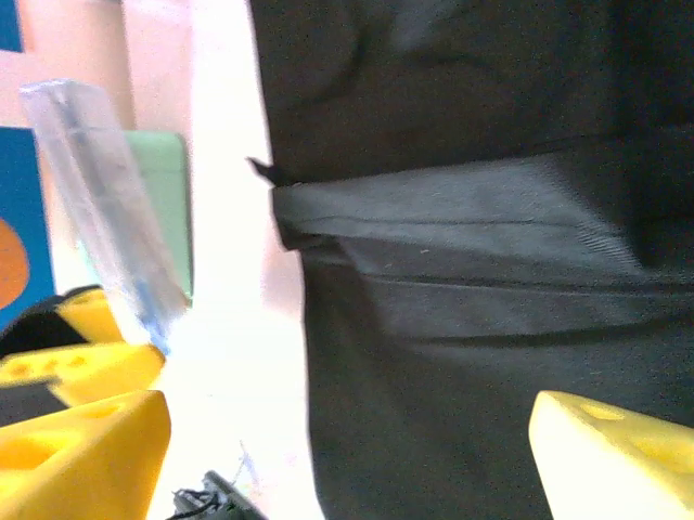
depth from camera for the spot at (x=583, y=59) Approx. 119 mm.
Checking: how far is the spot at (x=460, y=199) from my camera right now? Approx. 149 mm.
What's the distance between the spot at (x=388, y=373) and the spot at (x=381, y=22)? Approx. 168 mm.
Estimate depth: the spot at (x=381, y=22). Approx. 178 mm.
